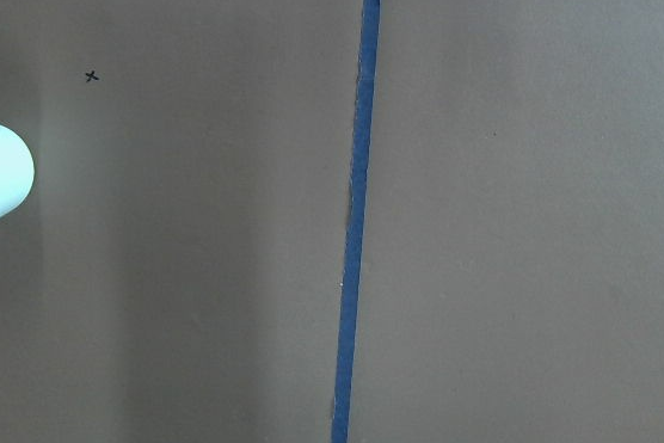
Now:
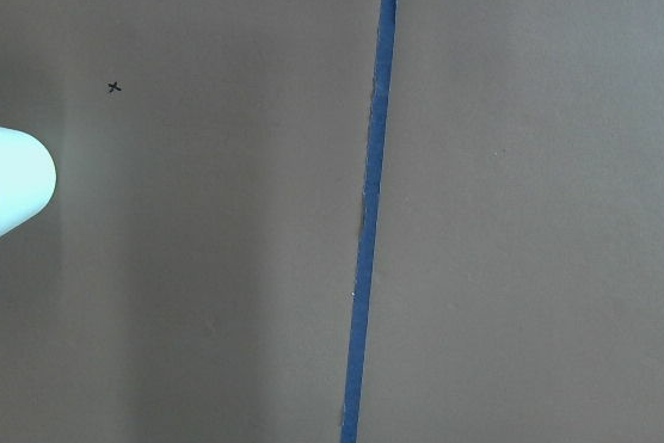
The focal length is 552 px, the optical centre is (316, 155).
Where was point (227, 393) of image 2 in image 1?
[215, 387]
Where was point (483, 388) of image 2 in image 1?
[476, 378]
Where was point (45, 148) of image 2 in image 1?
[22, 140]
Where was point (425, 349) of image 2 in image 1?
[416, 339]
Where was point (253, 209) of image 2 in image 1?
[238, 199]
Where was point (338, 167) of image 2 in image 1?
[324, 155]
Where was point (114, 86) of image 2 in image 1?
[91, 75]
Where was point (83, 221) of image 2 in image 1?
[63, 214]
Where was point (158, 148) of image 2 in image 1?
[138, 138]
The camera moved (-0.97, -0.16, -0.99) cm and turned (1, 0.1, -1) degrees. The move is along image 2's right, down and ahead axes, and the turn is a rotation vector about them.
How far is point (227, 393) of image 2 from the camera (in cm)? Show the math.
In image 1: (215, 387)
Lens distortion: small
With the camera's turn undone = (215, 387) rotated by (-1, -0.1, 1) degrees = (209, 397)
Shift in x = 209 - 227 = -18 px
Pixels from centre = 209 - 316 = -107 px
Depth = (focal length * move right - pixels from centre * move ahead) / shift = (552 * (-0.97) - (-107) * (-0.99)) / (-18) = (-535.44 - 105.93) / (-18) = -641.37 / (-18) = 35.6 cm
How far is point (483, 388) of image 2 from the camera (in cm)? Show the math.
In image 1: (476, 378)
Lens distortion: small
With the camera's turn undone = (476, 378) rotated by (-1, -0.1, 1) degrees = (472, 392)
Shift in x = 472 - 483 = -11 px
Pixels from centre = 472 - 316 = 156 px
Depth = (focal length * move right - pixels from centre * move ahead) / shift = (552 * (-0.97) - 156 * (-0.99)) / (-11) = (-535.44 - (-154.44)) / (-11) = -381 / (-11) = 34.6 cm
